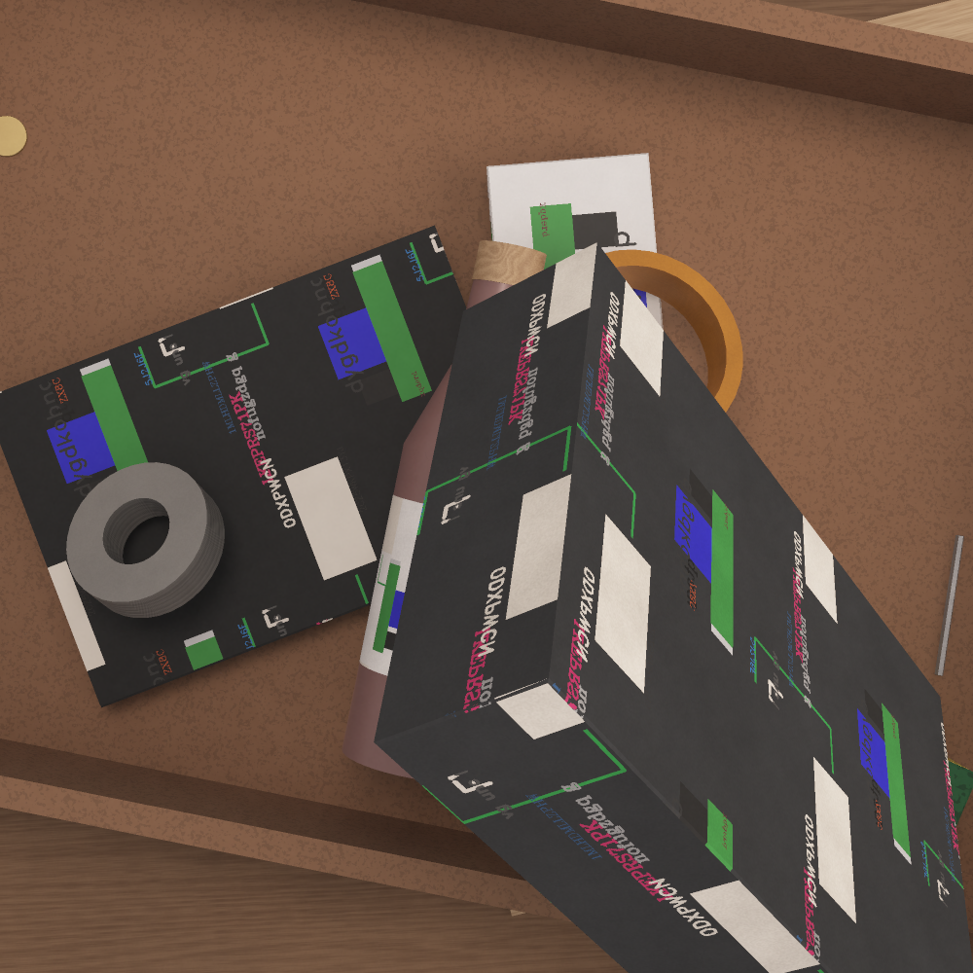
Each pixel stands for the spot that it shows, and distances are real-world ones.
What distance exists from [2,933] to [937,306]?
53.2 cm

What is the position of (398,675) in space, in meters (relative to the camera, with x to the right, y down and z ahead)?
(-0.024, 0.053, 0.437)

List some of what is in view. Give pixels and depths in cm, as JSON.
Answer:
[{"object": "book", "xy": [258, 439], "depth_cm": 72.5}]

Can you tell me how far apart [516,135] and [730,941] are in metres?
0.41

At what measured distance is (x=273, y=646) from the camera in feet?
2.43

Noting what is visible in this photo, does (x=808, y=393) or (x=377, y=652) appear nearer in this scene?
(x=377, y=652)

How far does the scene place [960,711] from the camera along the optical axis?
0.74 metres

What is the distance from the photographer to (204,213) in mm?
743

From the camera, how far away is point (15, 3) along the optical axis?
0.74 metres

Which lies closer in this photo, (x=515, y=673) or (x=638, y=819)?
(x=515, y=673)

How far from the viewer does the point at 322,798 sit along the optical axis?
2.434ft

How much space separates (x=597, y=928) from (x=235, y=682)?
31.2cm

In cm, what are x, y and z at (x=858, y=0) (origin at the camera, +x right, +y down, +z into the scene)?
(17.7, -23.1, 74.9)

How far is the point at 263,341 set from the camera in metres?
0.72

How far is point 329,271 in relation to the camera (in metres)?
0.72

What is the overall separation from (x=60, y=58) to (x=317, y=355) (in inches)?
7.41

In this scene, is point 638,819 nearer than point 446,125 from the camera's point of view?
Yes

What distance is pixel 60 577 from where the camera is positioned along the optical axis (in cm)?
72.5
